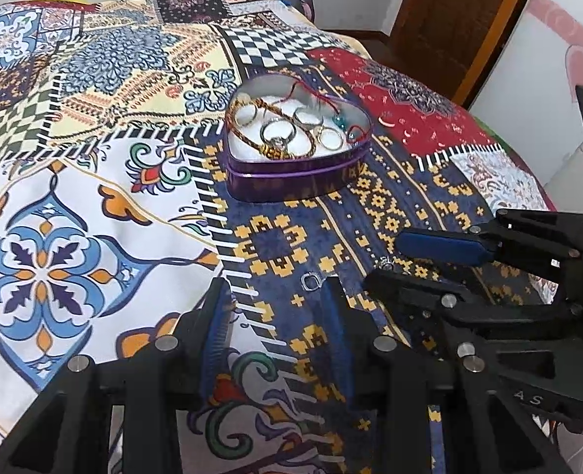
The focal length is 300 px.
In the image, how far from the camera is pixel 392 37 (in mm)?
1734

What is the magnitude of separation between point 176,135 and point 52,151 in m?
0.095

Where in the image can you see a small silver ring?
[311,282]

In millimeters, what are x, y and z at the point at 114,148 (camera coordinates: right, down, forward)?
(-118, -57, 171)

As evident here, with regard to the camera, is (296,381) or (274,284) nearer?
(296,381)

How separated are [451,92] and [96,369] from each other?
2043 millimetres

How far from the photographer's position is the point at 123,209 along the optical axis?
0.153 metres

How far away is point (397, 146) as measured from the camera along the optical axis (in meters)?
0.223

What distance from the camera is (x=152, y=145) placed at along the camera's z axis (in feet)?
0.617

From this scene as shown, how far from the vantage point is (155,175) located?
17.8 cm

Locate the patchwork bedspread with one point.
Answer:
[80, 139]

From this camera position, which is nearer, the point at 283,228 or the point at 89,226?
the point at 89,226

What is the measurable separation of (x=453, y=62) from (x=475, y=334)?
1956 millimetres

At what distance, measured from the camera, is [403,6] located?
4.937ft

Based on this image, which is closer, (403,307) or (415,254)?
(403,307)

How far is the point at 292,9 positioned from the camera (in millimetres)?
543

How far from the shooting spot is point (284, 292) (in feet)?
0.506

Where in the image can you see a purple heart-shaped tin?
(291, 181)

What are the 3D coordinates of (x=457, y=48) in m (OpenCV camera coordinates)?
(1.025, -1.105, 1.361)

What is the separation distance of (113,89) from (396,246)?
0.246m
